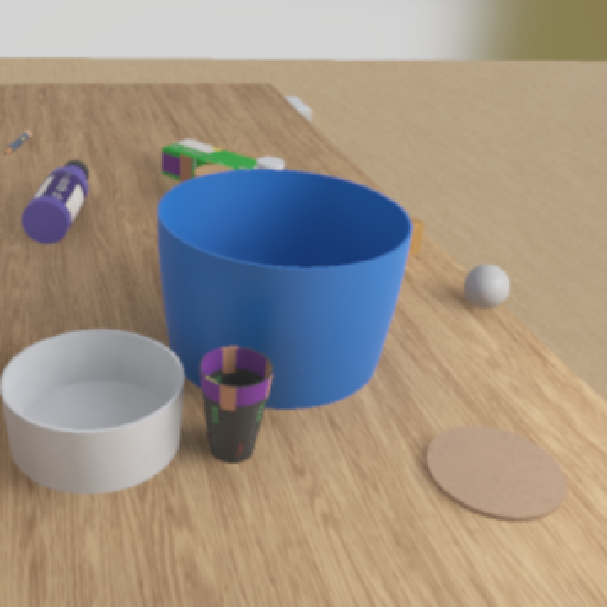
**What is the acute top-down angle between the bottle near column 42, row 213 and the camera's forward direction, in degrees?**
about 5 deg

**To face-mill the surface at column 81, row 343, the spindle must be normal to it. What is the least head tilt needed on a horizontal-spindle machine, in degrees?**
about 2 deg

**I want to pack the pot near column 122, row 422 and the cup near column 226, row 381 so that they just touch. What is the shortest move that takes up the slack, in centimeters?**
about 1.2 cm

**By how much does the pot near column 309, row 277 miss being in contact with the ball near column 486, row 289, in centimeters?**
about 10.5 cm

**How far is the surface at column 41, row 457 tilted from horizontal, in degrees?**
about 87 deg

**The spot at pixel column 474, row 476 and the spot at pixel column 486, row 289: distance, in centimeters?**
about 23.1 cm

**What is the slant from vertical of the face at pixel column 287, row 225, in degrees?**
about 4 deg

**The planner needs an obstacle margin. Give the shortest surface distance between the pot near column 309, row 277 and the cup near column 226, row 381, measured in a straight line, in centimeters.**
about 1.9 cm

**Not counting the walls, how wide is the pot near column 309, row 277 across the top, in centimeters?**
about 18.2 cm

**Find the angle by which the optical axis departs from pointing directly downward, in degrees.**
about 61 deg

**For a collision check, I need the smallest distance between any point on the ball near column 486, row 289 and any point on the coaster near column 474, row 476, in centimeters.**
about 17.2 cm

